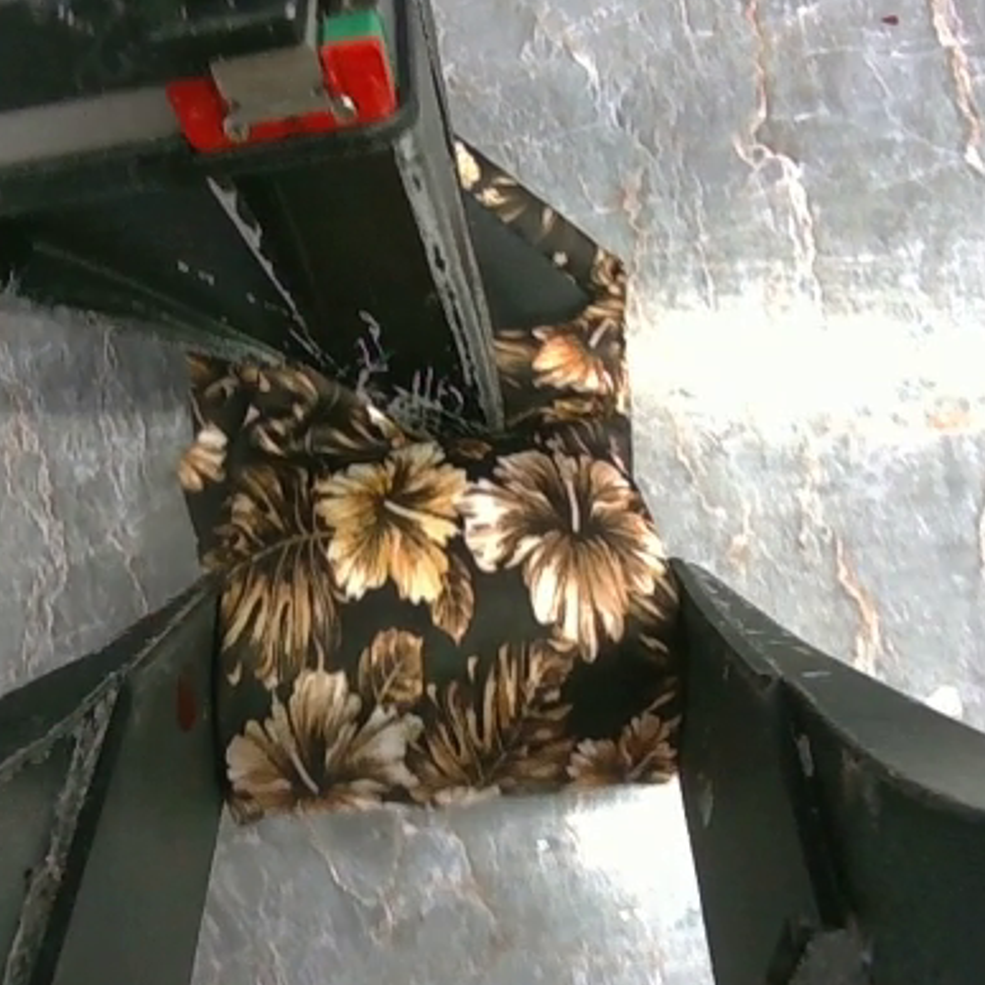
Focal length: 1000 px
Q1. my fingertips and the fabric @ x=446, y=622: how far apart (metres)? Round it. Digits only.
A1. 0.01

